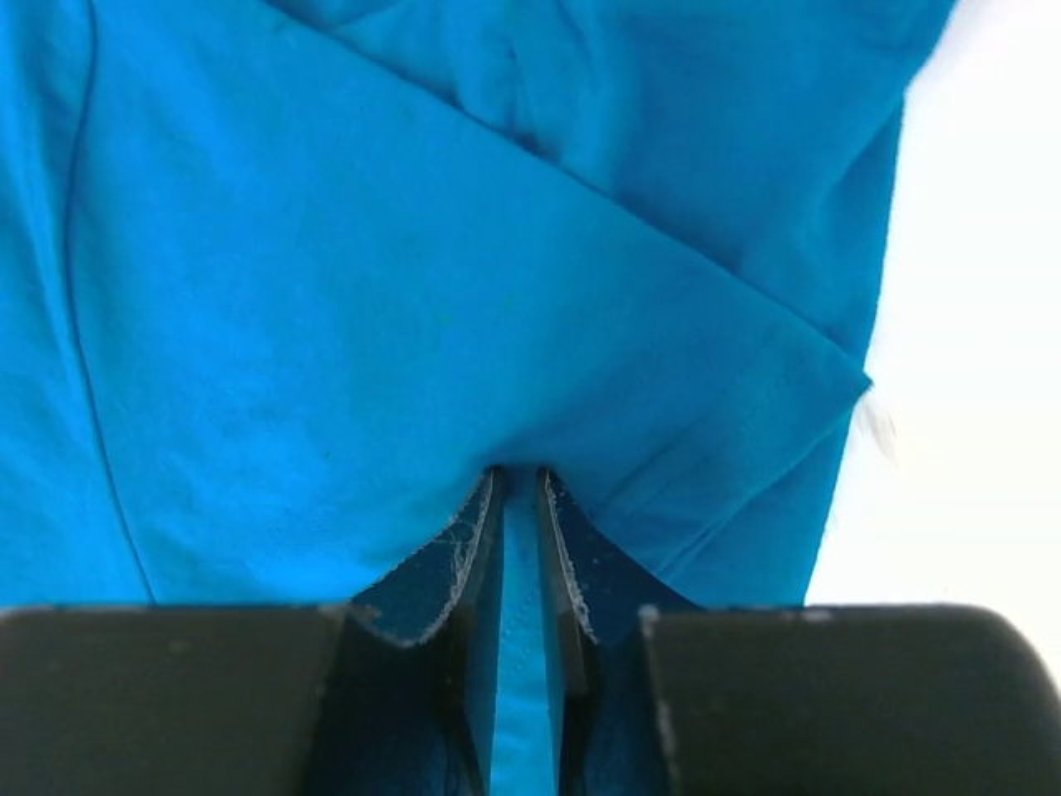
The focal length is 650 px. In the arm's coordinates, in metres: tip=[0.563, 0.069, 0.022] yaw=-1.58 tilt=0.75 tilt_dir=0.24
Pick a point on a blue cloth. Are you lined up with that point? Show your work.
Blue cloth: pixel (340, 256)
Going straight down, the gripper lands at: (519, 490)
Offset right in the image ~ -0.036 m
Offset up in the image ~ 0.053 m
Image right, in the arm's axes = (cos(yaw), sin(yaw)) = (cos(-1.58), sin(-1.58)) = (-0.009, -1.000)
Image up, in the arm's axes = (-sin(yaw), cos(yaw)) = (1.000, -0.009)
Move = offset right * image right + offset up * image up = -0.036 * (-0.009, -1.000) + 0.053 * (1.000, -0.009) = (0.053, 0.036) m
Goal = tip + move = (0.563, 0.069) + (0.053, 0.036) = (0.616, 0.105) m
Length of the move = sqrt(0.053**2 + 0.036**2) = 0.064 m
Lined up (within 0.02 m)? 0.064 >= 0.02, so no
